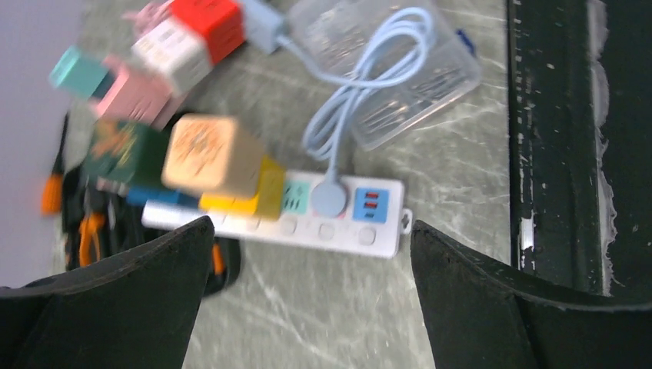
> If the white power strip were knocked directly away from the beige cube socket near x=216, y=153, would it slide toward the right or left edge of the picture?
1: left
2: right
2: right
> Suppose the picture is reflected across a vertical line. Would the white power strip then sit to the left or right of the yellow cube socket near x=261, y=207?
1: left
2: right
1: left
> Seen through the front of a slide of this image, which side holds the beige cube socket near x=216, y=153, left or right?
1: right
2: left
2: left
